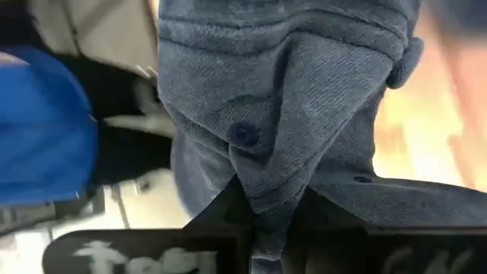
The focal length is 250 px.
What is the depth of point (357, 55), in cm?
7.6
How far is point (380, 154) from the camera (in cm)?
26.5
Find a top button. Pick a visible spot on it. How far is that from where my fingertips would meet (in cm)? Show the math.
Where the fingertips would meet: at (266, 179), depth ~ 10.9 cm
Top button: at (244, 132), depth ~ 8.5 cm
Forward = object depth - fingertip depth = 8.5 - 10.9 = -2.4 cm
Right of the fingertips ~ -1.0 cm
Down from the fingertips ~ -2.0 cm
Total distance = sqrt(forward**2 + right**2 + down**2) = sqrt((-2.4)**2 + (-1.0)**2 + (-2.0)**2) = 3.3 cm
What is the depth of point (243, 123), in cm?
8.5
